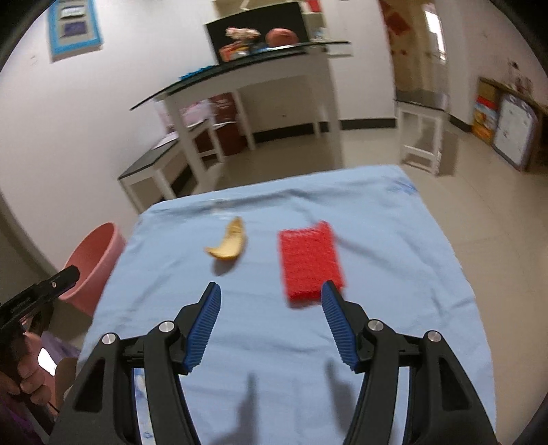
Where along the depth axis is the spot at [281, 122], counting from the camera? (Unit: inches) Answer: Around 67.9 inches
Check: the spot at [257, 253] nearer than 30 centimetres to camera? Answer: Yes
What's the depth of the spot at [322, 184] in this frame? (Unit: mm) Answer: Around 308 millimetres
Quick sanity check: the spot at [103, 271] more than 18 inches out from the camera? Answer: No
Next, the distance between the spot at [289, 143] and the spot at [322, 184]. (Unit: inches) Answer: Around 61.6 inches
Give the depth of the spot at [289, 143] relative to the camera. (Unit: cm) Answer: Around 171.0 centimetres
